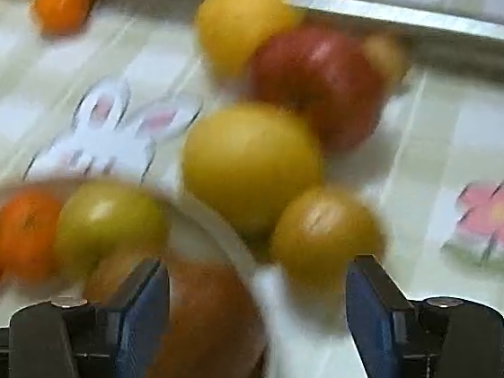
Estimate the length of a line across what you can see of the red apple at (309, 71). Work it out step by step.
Actual span: about 6.3 cm
Edges: (267, 40), (377, 122)
Span in pixels = sqrt((377 - 267)^2 + (122 - 40)^2) = 137 px
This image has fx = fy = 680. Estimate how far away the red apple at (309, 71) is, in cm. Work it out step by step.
Distance = focal length * actual span / span in pixels = 680 * 6.3 / 137 = 31.3 cm
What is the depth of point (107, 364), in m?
0.098
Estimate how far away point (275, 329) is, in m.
0.260
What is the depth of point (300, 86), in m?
0.300
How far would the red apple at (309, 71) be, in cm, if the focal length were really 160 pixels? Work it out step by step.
Distance = focal length * actual span / span in pixels = 160 * 6.3 / 137 = 7.4 cm
